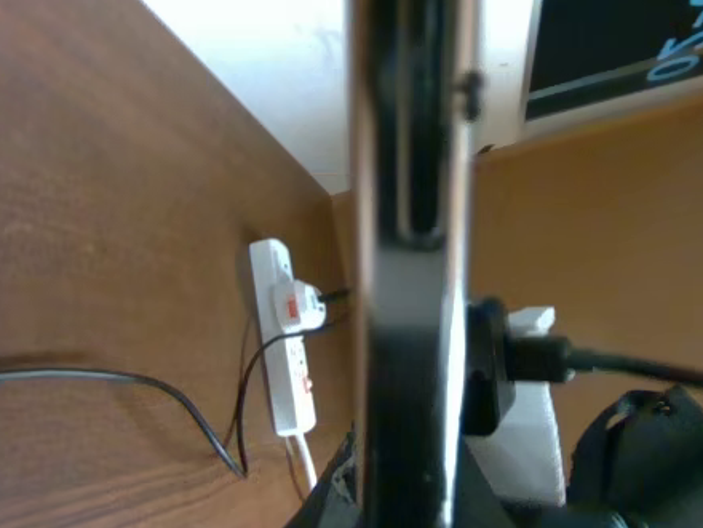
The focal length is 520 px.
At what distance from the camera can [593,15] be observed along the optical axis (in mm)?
697

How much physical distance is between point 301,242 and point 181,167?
0.987 ft

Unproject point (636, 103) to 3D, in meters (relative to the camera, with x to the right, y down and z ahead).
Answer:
(0.535, -0.302, 0.911)

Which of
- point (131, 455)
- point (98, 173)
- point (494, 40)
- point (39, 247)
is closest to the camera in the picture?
point (39, 247)

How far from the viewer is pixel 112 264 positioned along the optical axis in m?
0.363

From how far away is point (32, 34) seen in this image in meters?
0.347

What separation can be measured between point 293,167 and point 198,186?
337 millimetres

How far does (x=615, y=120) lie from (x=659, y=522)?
0.895m

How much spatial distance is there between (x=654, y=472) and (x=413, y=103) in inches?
8.43

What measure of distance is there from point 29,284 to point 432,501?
11.73 inches

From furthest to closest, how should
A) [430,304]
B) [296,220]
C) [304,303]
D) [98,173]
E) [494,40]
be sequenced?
[296,220] > [494,40] > [304,303] > [98,173] > [430,304]

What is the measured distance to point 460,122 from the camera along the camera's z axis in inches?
1.92

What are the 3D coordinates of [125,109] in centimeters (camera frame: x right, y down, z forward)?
(-17.4, -12.0, 42.4)

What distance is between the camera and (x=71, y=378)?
1.002ft

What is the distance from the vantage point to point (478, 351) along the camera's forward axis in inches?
6.45

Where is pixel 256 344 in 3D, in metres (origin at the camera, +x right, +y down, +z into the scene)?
(-0.094, 0.082, 0.543)

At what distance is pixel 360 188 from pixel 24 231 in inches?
12.01

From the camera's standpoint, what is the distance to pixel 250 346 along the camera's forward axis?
1.726 feet

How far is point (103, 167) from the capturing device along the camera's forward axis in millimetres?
380

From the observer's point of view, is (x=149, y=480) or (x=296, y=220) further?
(x=296, y=220)

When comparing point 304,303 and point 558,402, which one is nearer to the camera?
point 304,303

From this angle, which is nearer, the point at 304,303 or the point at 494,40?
the point at 304,303

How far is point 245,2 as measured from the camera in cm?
50.7
